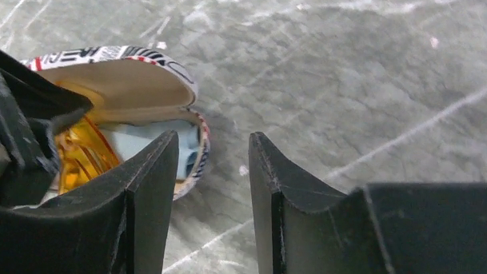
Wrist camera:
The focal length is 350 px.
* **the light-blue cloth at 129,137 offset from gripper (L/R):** left: 0.07 metres
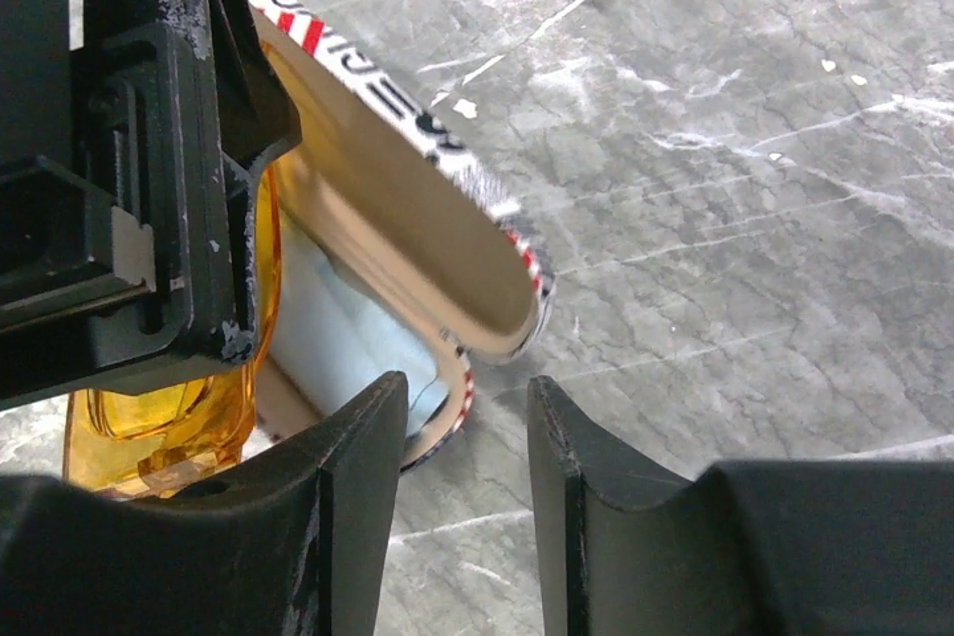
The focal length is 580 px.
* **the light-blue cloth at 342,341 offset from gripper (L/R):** left: 0.05 metres
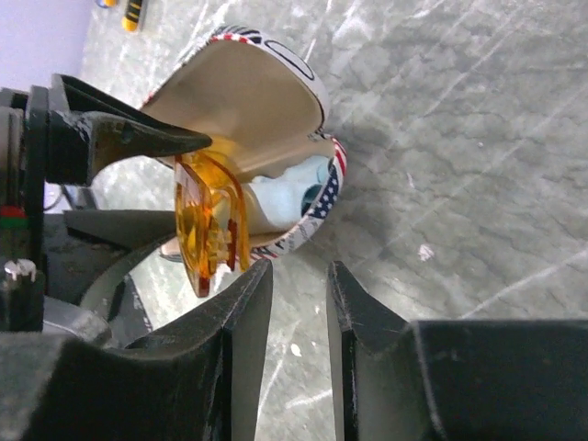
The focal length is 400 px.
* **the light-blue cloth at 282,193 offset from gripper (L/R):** left: 0.01 metres
